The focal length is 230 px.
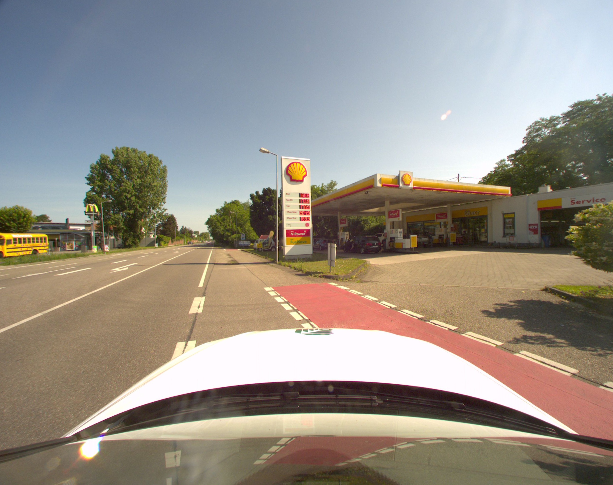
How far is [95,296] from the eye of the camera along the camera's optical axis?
21.2ft

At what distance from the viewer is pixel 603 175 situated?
2649cm

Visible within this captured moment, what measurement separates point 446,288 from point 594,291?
3.04 m

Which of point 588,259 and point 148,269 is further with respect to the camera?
point 148,269

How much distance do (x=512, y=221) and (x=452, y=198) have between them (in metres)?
5.51

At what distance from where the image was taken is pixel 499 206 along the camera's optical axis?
70.7 feet

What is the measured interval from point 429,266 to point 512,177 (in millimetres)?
57682

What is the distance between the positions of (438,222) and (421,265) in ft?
60.5

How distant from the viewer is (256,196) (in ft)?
150

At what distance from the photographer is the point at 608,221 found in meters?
4.68

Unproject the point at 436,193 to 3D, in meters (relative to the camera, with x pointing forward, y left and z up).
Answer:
(18.49, -10.13, 3.78)

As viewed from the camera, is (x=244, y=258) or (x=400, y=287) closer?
(x=400, y=287)

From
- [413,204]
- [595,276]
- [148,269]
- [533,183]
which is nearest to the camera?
[595,276]

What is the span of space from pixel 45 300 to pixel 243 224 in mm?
58548

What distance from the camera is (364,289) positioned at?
7.24 m

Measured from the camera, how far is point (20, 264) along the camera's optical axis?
17.7 meters

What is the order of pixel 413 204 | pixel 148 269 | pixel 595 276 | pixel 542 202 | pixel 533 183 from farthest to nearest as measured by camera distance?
pixel 533 183
pixel 413 204
pixel 542 202
pixel 148 269
pixel 595 276

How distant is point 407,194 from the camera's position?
18.5 metres

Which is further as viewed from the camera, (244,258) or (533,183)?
(533,183)

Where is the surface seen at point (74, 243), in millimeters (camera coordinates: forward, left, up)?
(52343, 54029, -455)

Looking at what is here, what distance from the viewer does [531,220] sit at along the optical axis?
1968 centimetres

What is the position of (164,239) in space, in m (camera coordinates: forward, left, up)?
(78.04, 49.84, 0.43)

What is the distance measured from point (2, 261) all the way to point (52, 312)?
27.0 metres
